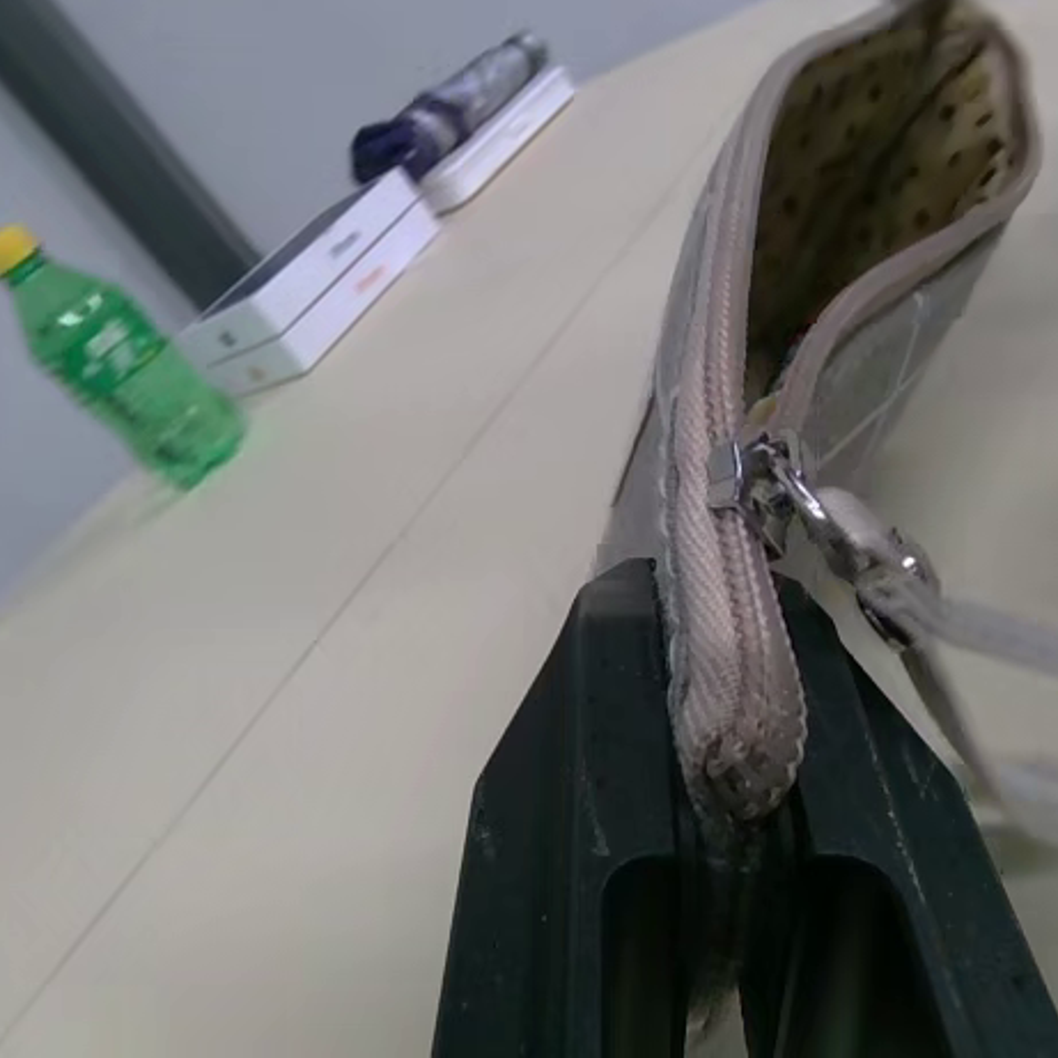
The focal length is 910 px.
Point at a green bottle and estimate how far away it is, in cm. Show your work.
Location: (88, 333)
Endpoints: (67, 390), (143, 314)
Span in pixels = √((143 - 67)² + (390 - 314)²) = 107 px
True span ≈ 5.4 cm
Depth = focal length · true span / span in pixels = 910 · 5.4 / 107 = 45.9 cm
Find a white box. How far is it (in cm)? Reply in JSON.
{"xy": [304, 345], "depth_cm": 54.2}
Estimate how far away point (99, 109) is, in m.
0.809
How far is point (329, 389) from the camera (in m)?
0.501
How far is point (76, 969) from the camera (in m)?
0.233
